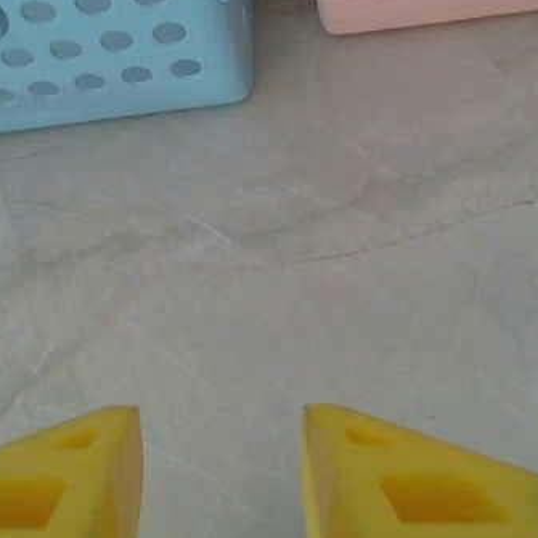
> To set a sponge in the same half of the image as the part of the blue basket at (24, 21), should the robot put it in the left or right half?
Left.
> For a grab at the centre of this view, which way would the grab be too far relative to the blue basket at (24, 21), right or left?
Right.
